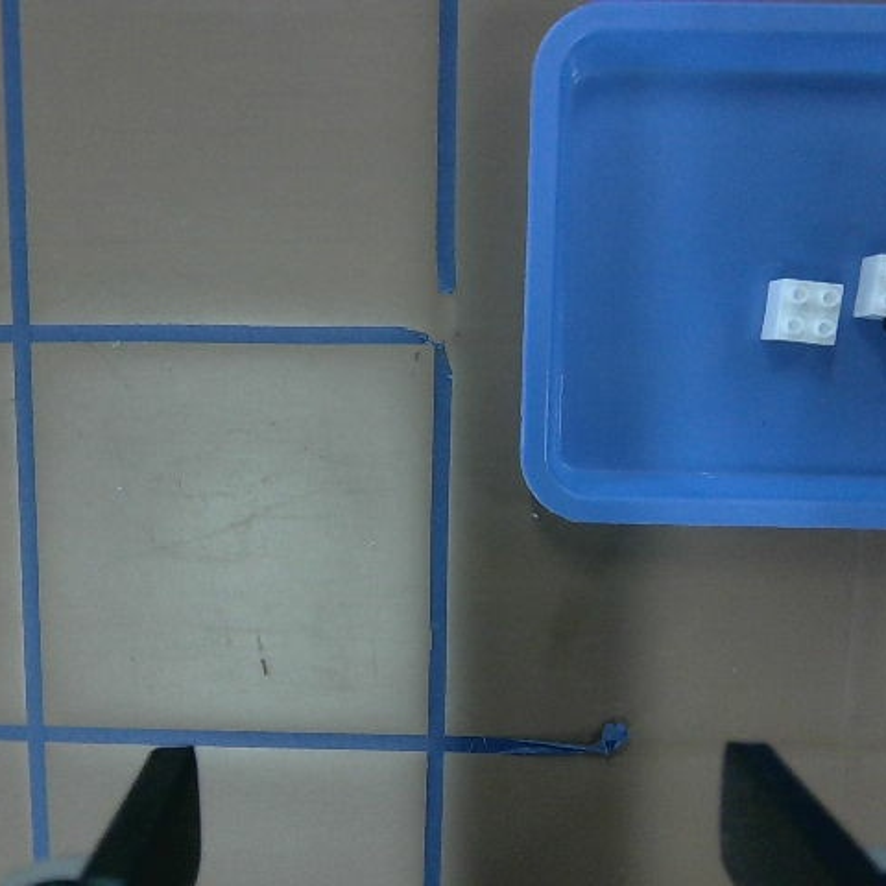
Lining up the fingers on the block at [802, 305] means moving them 20 centimeters right and 10 centimeters up.
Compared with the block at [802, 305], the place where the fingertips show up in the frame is lower.
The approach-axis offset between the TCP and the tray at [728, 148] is 33 centimeters.
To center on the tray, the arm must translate right.
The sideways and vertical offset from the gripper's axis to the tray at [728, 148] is 16 centimeters right and 18 centimeters up.
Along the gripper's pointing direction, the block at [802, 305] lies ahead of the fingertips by 30 centimeters.
